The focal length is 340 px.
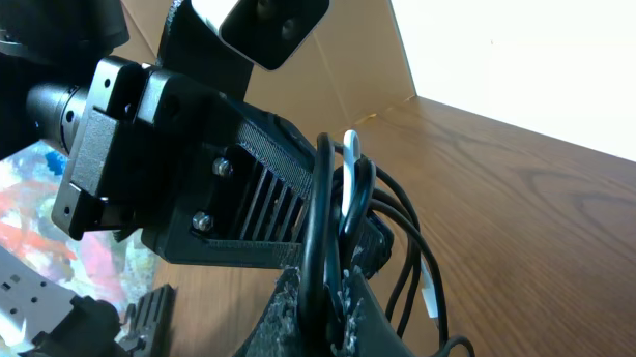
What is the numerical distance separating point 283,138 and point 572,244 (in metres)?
0.427

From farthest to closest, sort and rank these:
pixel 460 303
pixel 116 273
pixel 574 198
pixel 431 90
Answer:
pixel 116 273 → pixel 431 90 → pixel 574 198 → pixel 460 303

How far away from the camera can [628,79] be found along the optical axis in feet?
1.390

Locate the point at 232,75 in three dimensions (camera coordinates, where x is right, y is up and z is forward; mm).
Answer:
(-41, 49, 159)

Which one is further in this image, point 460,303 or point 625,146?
point 625,146

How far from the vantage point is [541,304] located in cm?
35.4

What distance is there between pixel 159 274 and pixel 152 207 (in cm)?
67.8

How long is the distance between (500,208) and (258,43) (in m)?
0.469

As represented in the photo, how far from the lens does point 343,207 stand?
9.9cm

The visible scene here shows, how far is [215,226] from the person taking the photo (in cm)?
12.2

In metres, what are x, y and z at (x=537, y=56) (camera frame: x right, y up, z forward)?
(0.350, 0.196, 0.534)

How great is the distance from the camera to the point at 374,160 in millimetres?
758

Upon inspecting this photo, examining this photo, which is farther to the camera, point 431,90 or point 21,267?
point 431,90

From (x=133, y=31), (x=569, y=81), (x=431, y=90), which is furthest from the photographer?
(x=431, y=90)

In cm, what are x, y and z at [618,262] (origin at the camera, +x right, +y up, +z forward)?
(32.1, -9.0, 35.9)

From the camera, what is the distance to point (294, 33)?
0.144 m

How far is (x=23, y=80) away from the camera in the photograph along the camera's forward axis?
6.42 inches

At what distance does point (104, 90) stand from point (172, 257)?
6.1 centimetres

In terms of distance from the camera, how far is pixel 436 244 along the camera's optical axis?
0.480 metres

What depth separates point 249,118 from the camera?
116mm

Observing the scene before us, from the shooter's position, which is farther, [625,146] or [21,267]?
[625,146]

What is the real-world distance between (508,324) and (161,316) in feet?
1.676

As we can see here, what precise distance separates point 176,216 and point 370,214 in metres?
0.070
